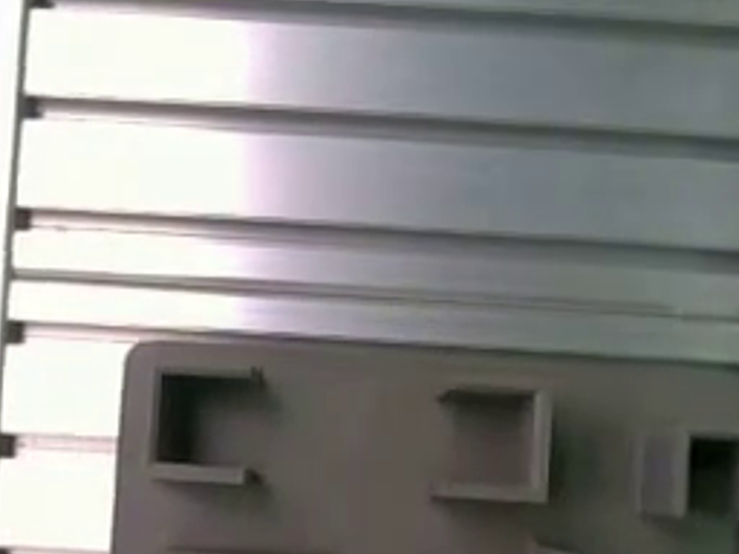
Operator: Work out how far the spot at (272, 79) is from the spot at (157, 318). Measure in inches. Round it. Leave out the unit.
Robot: 4
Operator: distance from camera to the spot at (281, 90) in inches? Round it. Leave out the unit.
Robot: 16
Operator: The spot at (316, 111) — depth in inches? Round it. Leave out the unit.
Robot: 16
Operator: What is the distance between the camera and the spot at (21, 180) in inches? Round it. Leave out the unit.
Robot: 16
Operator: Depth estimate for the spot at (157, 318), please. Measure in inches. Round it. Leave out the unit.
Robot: 16
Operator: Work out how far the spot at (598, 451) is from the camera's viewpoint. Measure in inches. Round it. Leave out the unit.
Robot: 15
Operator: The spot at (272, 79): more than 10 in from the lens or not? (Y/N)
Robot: Y
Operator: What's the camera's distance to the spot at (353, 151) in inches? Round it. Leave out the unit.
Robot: 16
